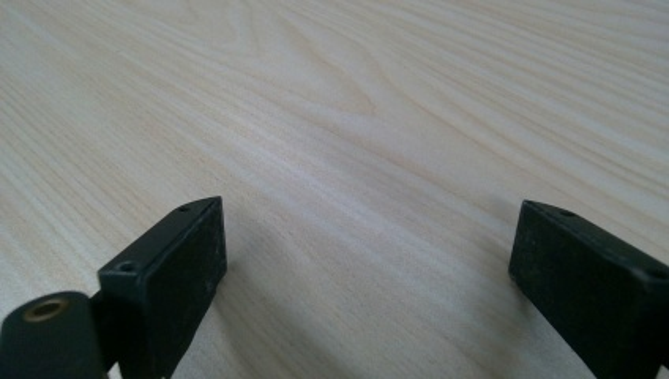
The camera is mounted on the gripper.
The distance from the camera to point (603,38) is 14.9cm.
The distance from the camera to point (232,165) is 11.8cm.
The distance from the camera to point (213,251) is 7.9cm.
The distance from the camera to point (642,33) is 15.1cm.
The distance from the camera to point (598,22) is 15.4cm.
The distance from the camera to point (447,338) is 9.2cm.
